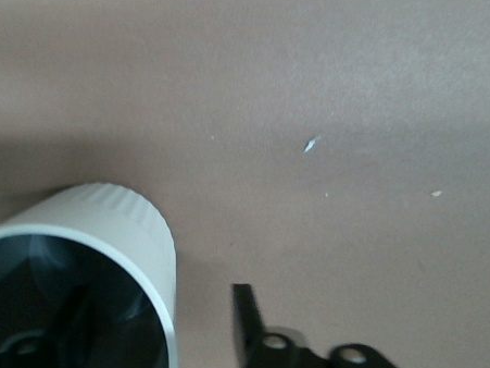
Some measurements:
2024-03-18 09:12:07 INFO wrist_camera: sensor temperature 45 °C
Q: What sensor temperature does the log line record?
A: The log line records a sensor temperature of 45 °C.
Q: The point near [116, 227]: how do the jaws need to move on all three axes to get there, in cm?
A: 1.5cm left / 3.5cm up / 1.2cm back.
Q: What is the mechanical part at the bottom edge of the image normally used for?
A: It appears to be part of a gripper, which is normally used for grasping and holding objects.
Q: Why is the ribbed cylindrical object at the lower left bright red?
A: The ribbed cylindrical object at the lower left is not red; it is white.
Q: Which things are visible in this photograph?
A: The photograph shows a cylindrical object with a dark opening, a dark gripper part, and a plain surface with a few small pale specks.
